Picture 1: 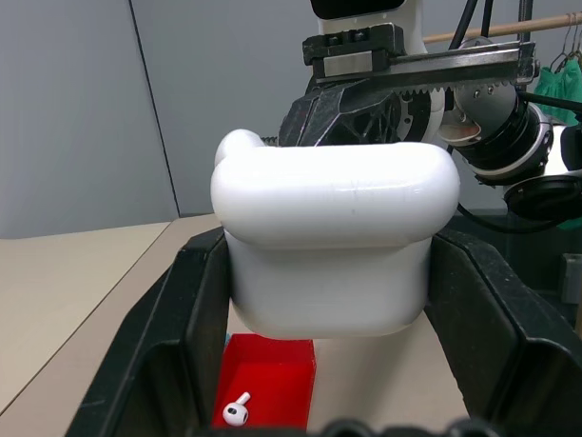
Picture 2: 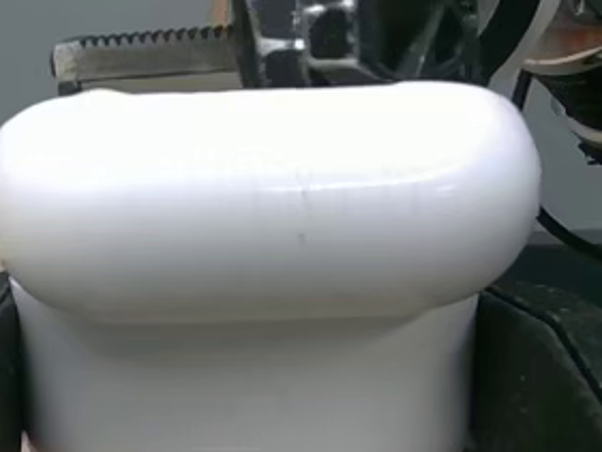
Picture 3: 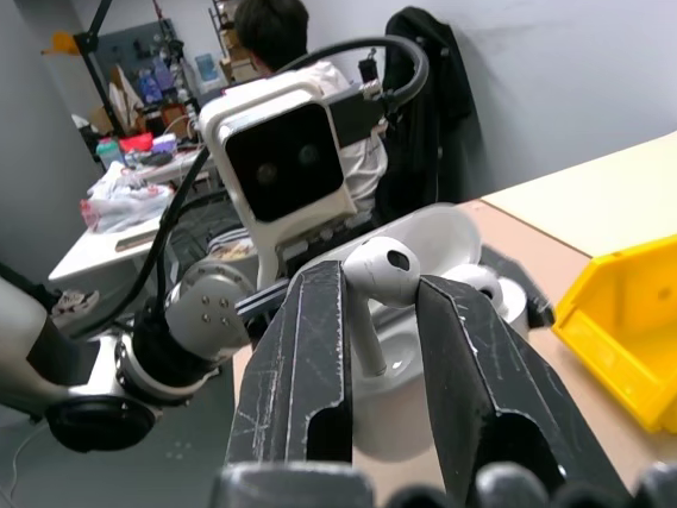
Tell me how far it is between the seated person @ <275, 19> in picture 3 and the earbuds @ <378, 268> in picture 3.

roughly 1.298 metres

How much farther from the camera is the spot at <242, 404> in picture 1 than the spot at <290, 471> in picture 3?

0.249 metres

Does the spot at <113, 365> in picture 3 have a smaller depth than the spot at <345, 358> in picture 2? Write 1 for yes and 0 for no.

0

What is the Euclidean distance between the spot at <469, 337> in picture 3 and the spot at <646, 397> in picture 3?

roughly 0.275 metres

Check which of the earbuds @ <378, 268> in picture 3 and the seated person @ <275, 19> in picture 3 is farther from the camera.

the seated person

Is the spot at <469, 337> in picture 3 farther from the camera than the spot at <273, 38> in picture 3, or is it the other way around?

the spot at <273, 38> in picture 3

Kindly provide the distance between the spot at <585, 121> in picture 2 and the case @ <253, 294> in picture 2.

roughly 0.277 metres

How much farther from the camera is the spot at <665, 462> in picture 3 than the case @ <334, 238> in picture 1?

0.192 metres

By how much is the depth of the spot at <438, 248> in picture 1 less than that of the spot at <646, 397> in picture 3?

0.189 metres

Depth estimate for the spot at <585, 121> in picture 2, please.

roughly 0.326 metres

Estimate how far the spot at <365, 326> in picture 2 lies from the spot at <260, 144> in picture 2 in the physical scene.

roughly 0.023 metres

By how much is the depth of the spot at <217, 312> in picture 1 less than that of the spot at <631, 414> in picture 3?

0.218 metres

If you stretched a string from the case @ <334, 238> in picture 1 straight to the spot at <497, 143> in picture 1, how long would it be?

roughly 0.253 metres

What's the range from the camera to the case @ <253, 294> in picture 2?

roughly 0.074 metres

